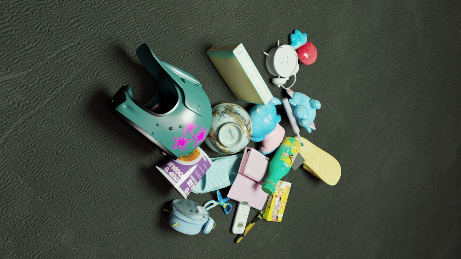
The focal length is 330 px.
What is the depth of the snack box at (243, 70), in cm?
96.8
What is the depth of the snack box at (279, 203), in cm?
123.0
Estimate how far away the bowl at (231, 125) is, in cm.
97.2
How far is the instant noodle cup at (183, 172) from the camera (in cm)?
92.0
